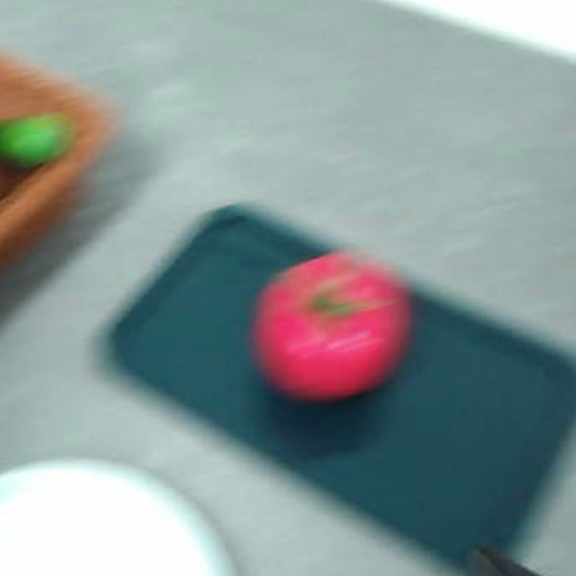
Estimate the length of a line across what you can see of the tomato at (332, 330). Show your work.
True size: about 8.2 cm
Endpoints: (332, 254), (332, 400)
Size in pixels = 400 - 254 = 146 px
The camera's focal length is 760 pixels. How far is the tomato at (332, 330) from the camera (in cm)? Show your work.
Distance = focal length * true size / size in pixels = 760 * 8.2 / 146 = 42.7 cm
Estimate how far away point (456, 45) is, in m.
0.623
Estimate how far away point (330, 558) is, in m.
0.409
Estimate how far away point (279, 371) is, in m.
0.431
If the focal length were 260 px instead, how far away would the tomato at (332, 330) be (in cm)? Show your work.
Distance = focal length * true size / size in pixels = 260 * 8.2 / 146 = 14.6 cm
